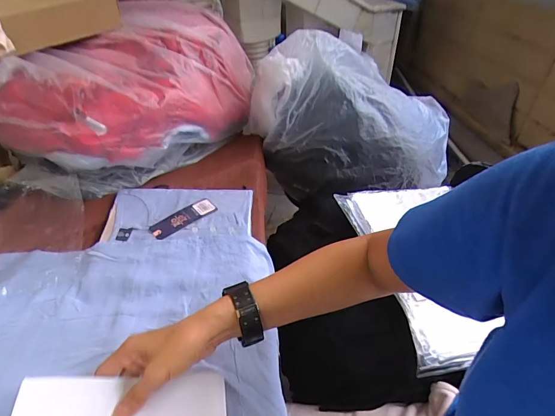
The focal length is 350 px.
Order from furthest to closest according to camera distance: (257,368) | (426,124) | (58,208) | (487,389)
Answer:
(426,124), (58,208), (257,368), (487,389)

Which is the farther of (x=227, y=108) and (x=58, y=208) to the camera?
(x=227, y=108)

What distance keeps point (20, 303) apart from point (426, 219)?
57.2 cm

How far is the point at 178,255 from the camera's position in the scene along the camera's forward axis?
0.569 m

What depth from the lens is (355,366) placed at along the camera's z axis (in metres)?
0.495

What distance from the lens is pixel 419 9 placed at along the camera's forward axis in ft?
7.123

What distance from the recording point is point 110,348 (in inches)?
18.56

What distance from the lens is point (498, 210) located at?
0.237m

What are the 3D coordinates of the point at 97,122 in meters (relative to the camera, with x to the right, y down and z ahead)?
(-0.301, -0.142, 0.586)

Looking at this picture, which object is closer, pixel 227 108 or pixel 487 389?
pixel 487 389

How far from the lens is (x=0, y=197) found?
629 millimetres

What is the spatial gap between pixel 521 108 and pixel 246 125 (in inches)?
67.19

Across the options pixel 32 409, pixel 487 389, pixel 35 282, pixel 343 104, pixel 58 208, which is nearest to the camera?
pixel 487 389

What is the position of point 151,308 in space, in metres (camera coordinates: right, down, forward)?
(-0.188, 0.149, 0.522)

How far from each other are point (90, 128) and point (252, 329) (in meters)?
0.436

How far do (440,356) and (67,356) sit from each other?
48.3 cm

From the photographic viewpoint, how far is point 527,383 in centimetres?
22.0

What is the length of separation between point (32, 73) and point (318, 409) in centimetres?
69.5

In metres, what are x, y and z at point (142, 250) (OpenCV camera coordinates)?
(-0.220, 0.070, 0.573)

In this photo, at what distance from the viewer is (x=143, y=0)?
812mm

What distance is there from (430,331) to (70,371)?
18.28 inches

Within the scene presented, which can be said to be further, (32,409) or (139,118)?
(139,118)

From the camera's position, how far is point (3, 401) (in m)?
0.421
